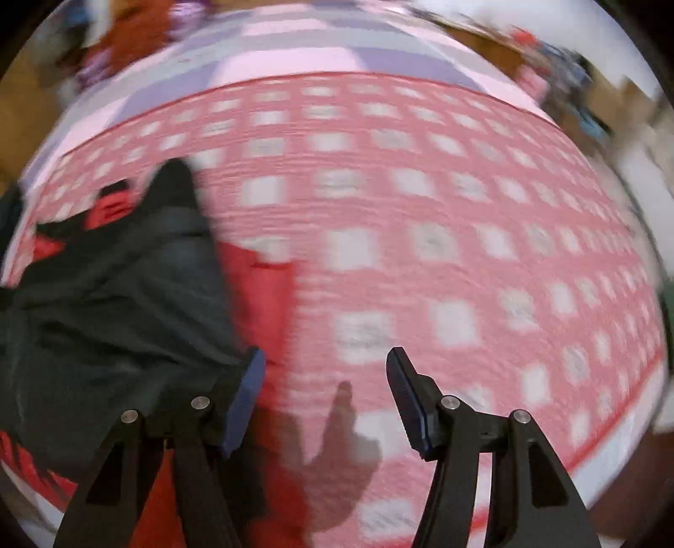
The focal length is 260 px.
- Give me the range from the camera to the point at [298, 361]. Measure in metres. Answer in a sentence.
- The point at [298, 361] appears at a camera distance of 0.184 m.
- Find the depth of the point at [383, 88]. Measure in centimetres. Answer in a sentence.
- The range from the camera to the point at [383, 88] is 34.6 cm.
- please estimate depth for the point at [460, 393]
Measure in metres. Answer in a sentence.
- The camera sees the point at [460, 393] at a depth of 0.175 m.
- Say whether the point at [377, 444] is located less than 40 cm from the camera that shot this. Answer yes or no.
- yes
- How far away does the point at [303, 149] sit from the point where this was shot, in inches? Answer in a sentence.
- The distance between the lens and the point at [303, 149] is 10.6 in.
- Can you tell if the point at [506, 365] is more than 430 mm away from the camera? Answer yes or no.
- no
